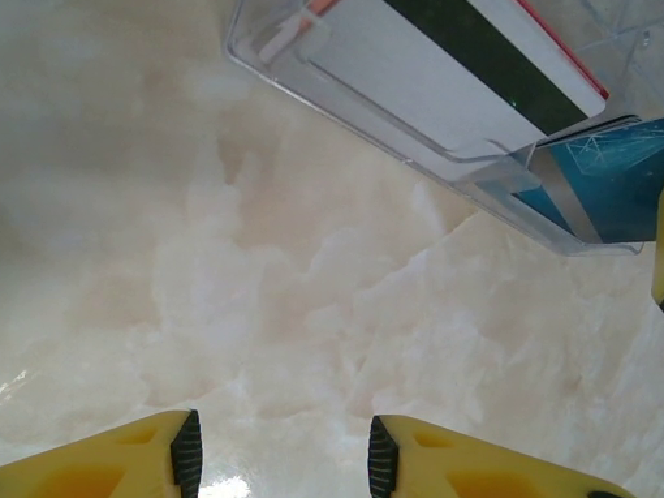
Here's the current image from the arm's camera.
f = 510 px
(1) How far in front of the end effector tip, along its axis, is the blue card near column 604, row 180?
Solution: 0.101 m
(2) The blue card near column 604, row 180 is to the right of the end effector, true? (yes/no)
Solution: yes
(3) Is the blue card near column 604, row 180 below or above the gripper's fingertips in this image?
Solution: above
